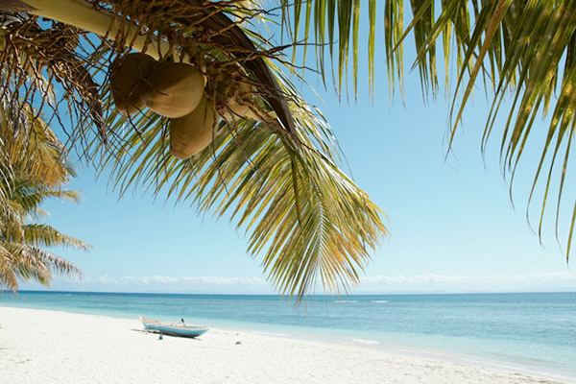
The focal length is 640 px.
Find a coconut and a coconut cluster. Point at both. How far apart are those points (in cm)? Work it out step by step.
Coconut: at (131, 82), depth ≈ 244.3 cm
Coconut cluster: at (169, 99), depth ≈ 235.3 cm
Gap across the image ≈ 18.2 cm
Depth gap = 244.3 - 235.3 = 9.0 cm
Distance = sqrt(gap across the image^2 + depth gap^2) = sqrt(18.2^2 + 9.0^2) = 20.3 cm
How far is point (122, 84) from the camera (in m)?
2.462
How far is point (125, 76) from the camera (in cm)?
245.1
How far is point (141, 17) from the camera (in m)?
2.517
